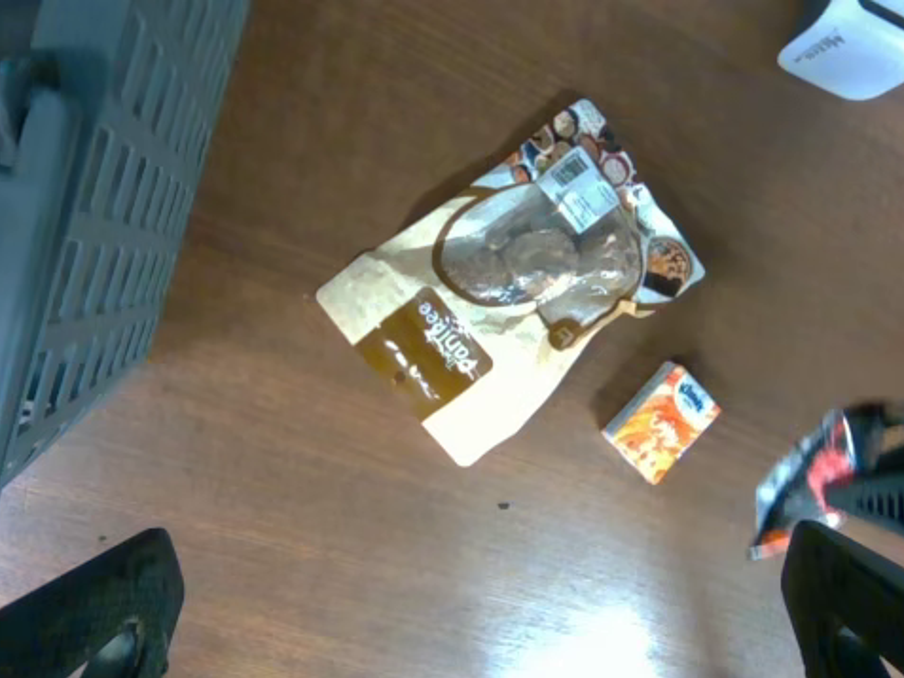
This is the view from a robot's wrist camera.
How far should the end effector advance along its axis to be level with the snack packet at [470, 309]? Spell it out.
Twelve inches.
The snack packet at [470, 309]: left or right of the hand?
Left.
